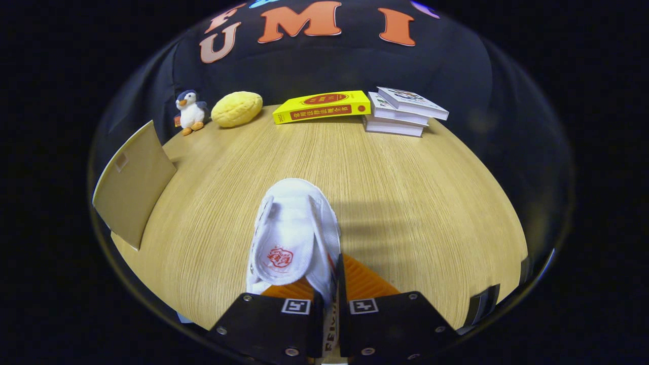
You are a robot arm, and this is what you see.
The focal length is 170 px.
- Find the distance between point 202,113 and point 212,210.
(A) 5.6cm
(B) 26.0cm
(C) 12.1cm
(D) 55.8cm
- (D) 55.8cm
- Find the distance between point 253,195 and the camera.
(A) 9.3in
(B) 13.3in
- (A) 9.3in
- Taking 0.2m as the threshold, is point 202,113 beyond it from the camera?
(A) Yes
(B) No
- (A) Yes
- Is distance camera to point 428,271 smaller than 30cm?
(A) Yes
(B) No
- (A) Yes
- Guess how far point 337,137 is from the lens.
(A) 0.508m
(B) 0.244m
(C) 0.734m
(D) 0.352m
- (D) 0.352m
